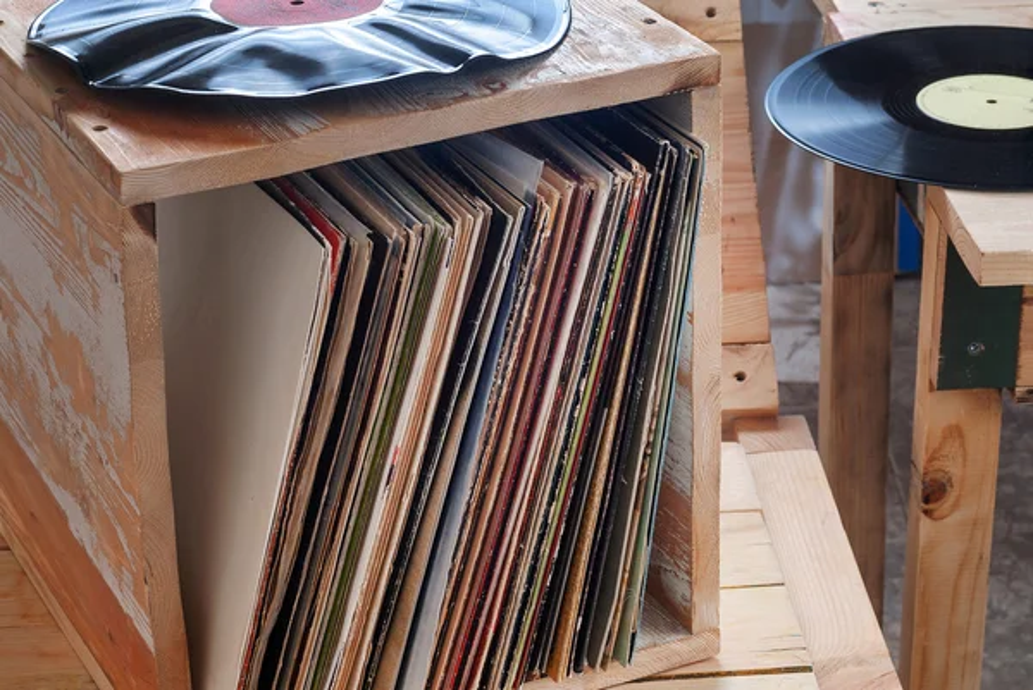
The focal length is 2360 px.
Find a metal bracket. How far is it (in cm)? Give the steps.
Pixel: (977, 331)
Opposite edges: (952, 243), (983, 388)
Apparent size = sqrt((983 - 952)**2 + (388 - 243)**2) = 148 px
Physical size ~ 9.5 cm
Distance from the camera = focal length * physical size / apparent size = 2360 * 9.5 / 148 = 151.5 cm
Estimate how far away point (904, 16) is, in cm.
176.8
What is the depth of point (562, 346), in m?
1.18
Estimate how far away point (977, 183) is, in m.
1.48
